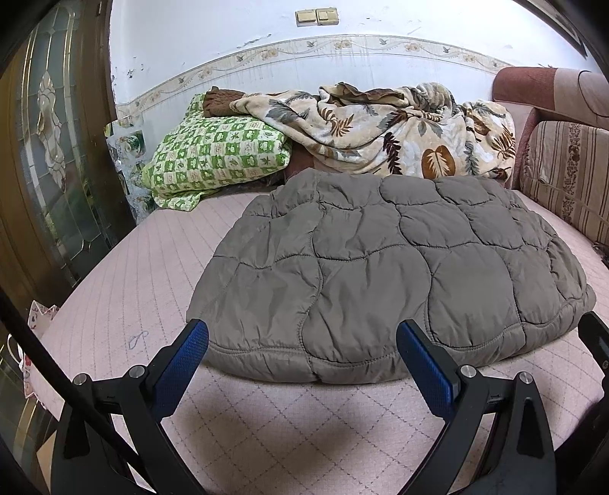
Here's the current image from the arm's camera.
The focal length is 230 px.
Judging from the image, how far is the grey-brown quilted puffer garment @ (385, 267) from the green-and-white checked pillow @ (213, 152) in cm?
59.3 centimetres
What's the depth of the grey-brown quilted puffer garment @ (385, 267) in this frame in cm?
19.1 centimetres
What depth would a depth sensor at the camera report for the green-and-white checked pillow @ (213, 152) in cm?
58.8 centimetres
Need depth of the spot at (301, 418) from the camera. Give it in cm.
17.0 centimetres
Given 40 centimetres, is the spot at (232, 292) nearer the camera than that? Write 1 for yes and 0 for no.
1
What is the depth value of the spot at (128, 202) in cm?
84.3 centimetres
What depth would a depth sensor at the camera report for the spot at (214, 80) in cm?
75.7 centimetres
